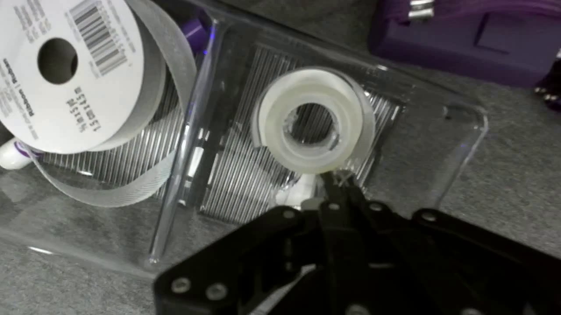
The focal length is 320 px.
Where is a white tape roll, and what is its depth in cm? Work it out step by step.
Pixel: (280, 118)
Edges: (251, 135), (371, 105)
Apparent size = sqrt((371 - 251)^2 + (135 - 105)^2) = 124 px
Physical size: about 6.5 cm
Distance = focal length * physical size / apparent size = 320 * 6.5 / 124 = 16.8 cm
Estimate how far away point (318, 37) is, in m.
0.158
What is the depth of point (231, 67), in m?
0.172
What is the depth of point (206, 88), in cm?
15.0
